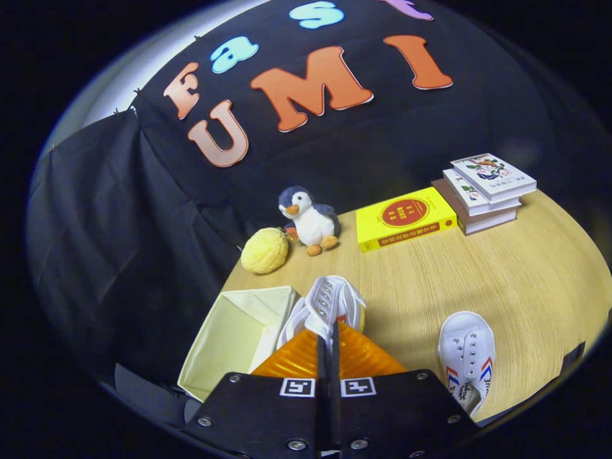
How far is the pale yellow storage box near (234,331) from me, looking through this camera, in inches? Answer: about 14.6 in
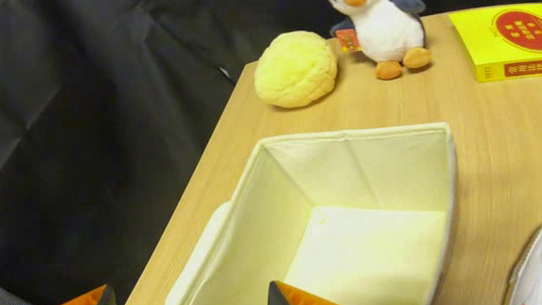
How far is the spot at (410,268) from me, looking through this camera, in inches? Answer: about 11.5 in
